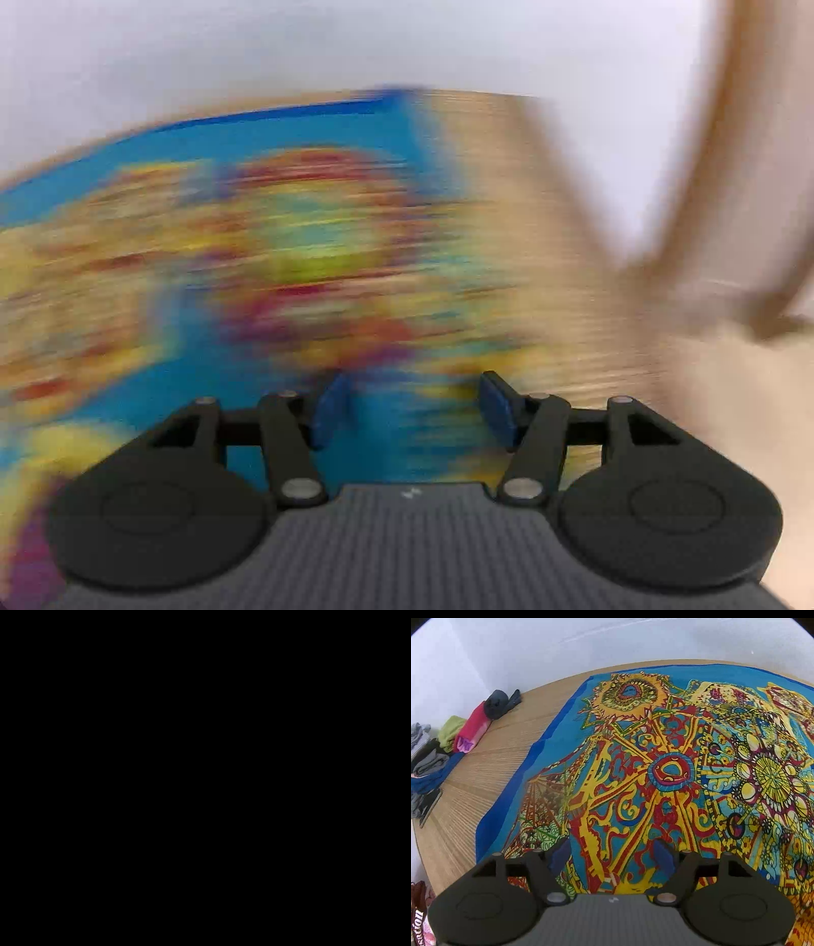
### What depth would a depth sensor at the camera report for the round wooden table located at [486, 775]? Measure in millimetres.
382

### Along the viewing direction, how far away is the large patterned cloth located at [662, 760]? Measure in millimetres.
215

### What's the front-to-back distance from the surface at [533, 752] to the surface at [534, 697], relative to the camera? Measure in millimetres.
299

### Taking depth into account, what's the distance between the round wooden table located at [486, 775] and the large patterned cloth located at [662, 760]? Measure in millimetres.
403

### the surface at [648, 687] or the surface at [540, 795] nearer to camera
surface at [540, 795]

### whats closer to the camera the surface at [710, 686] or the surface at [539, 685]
surface at [710, 686]

